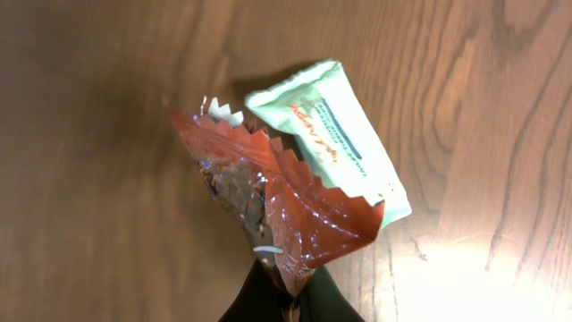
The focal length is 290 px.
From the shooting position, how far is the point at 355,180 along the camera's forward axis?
179 millimetres

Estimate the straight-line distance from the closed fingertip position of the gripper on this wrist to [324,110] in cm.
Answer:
11.6

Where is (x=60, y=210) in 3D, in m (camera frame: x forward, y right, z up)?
(0.217, -0.168, -0.038)

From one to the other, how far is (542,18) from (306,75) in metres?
0.21

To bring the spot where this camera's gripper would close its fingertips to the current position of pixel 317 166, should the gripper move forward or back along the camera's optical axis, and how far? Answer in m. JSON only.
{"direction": "forward", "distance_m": 0.083}

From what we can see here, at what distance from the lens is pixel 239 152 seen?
0.08 meters

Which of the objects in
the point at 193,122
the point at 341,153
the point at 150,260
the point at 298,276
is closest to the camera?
the point at 298,276

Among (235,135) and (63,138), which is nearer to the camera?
(235,135)

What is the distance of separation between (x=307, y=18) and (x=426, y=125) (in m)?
0.13

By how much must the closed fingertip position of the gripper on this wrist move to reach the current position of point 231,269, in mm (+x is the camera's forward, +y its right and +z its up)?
(123, -38, -48)

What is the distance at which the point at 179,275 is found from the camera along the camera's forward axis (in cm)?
21.6

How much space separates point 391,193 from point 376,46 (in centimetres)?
12.3

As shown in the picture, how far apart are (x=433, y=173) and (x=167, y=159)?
208 millimetres

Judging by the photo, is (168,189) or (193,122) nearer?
(193,122)

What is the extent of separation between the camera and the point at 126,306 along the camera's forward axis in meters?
0.21

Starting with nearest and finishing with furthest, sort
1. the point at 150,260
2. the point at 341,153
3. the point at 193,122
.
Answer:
the point at 193,122 < the point at 341,153 < the point at 150,260

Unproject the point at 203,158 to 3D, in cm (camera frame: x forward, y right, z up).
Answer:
(8.6, -2.4, 0.0)

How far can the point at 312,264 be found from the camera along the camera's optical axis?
71 millimetres

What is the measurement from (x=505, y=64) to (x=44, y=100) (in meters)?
0.37

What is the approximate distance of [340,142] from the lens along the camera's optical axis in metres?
0.18

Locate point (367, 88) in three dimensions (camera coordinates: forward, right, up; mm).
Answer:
(231, 67, 56)

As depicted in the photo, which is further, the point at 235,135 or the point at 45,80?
the point at 45,80

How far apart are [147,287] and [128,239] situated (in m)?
0.04

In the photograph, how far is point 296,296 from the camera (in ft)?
0.20

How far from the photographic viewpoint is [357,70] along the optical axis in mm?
232

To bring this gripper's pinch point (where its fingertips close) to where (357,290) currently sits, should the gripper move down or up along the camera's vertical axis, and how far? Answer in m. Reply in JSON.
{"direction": "down", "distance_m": 0.064}

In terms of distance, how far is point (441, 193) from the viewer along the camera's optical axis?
227mm
